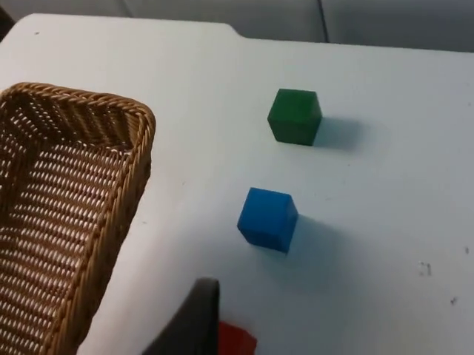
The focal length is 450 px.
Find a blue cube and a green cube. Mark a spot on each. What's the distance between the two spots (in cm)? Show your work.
Blue cube: pixel (269, 216), depth ≈ 48.5 cm
Green cube: pixel (295, 115), depth ≈ 54.8 cm
Gap across the image ≈ 12.5 cm
Depth gap = 54.8 - 48.5 = 6.3 cm
Total distance = √(gap across the image² + depth gap²) = √(12.5² + 6.3²) = 14.0 cm
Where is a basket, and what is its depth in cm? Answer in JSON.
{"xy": [76, 146], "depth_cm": 50.0}
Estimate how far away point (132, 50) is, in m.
0.80
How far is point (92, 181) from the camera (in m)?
0.48
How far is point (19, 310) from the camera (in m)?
0.43
